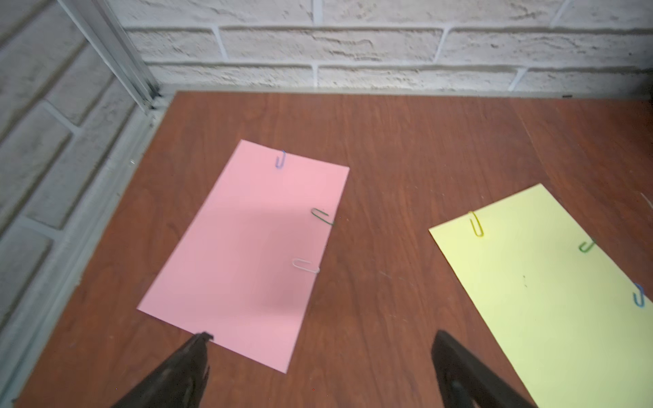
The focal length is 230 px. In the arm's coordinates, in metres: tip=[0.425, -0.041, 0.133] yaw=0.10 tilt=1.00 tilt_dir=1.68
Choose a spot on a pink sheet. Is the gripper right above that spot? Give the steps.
Pink sheet: at (244, 247)
Going straight down, the gripper lands at: (323, 348)
Gap right in the image ~ -0.086 m
Gap up in the image ~ 0.091 m
Image right, in the arm's axes = (cos(yaw), sin(yaw)) = (cos(0.10), sin(0.10)) = (0.995, 0.100)
Image up, in the arm's axes = (-sin(yaw), cos(yaw)) = (-0.100, 0.995)
Move = gap right * image right + gap up * image up = -0.086 * (0.995, 0.100) + 0.091 * (-0.100, 0.995) = (-0.095, 0.082) m
New position = tip + move = (0.425, -0.041) + (-0.095, 0.082) = (0.330, 0.041) m
Length of the move = sqrt((-0.095)**2 + 0.082**2) = 0.125 m
Lined up (within 0.02 m)? 0.125 >= 0.02, so no
